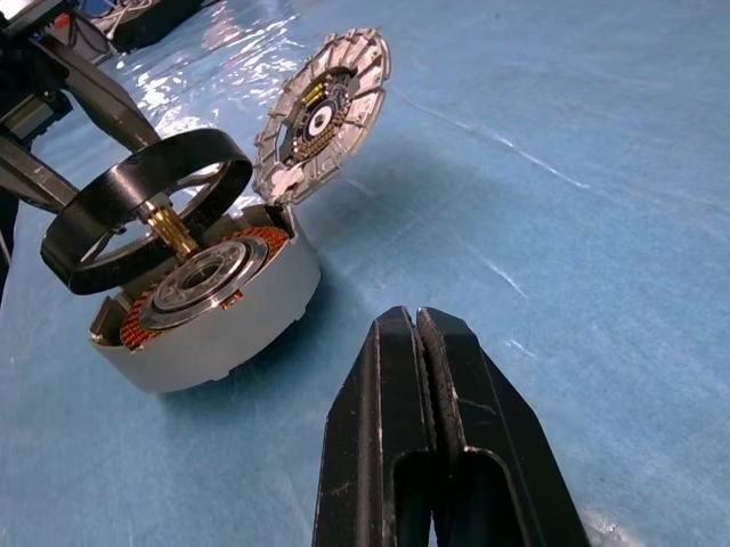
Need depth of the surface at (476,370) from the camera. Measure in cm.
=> 7.3 centimetres
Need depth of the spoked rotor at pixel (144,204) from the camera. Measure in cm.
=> 15.9 centimetres
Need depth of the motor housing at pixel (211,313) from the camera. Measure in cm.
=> 15.3 centimetres
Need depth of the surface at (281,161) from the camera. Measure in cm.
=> 21.6 centimetres
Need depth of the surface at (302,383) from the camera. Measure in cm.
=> 17.7 centimetres
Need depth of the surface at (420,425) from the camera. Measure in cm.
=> 6.4 centimetres
